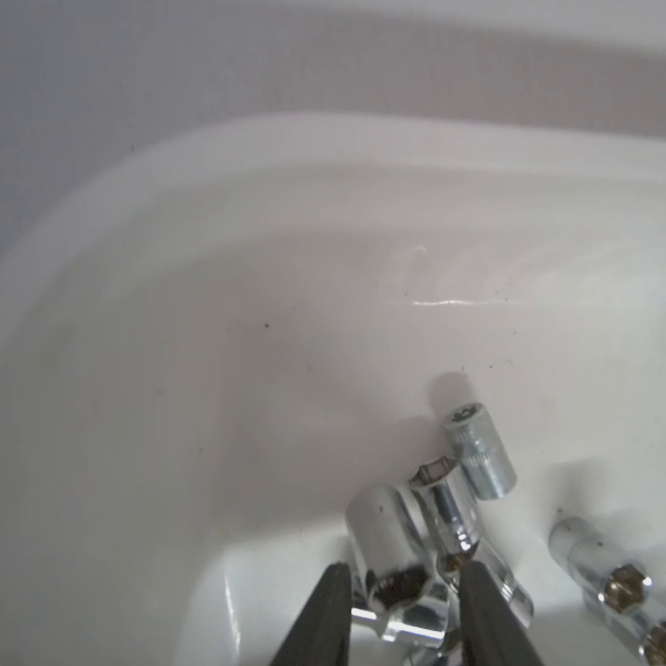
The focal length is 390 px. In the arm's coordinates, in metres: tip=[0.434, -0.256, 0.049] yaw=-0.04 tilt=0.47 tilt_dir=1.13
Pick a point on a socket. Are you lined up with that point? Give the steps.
Socket: at (387, 546)
Going straight down, the gripper lands at: (367, 531)
Error right in the picture ≈ 0.005 m
Error up in the picture ≈ -0.002 m
Picture right, in the arm's axes = (cos(yaw), sin(yaw)) = (cos(-0.04), sin(-0.04)) = (0.999, -0.040)
Picture up, in the arm's axes = (-sin(yaw), cos(yaw)) = (0.040, 0.999)
Move = error right × picture right + error up × picture up = 0.005 × (0.999, -0.040) + (-0.002) × (0.040, 0.999) = (0.005, -0.002) m
Goal = tip + move = (0.434, -0.256) + (0.005, -0.002) = (0.439, -0.258) m
Length of the move = √(0.005² + (-0.002)²) = 0.005 m
Lined up (within 0.02 m)? 0.005 < 0.02, so yes
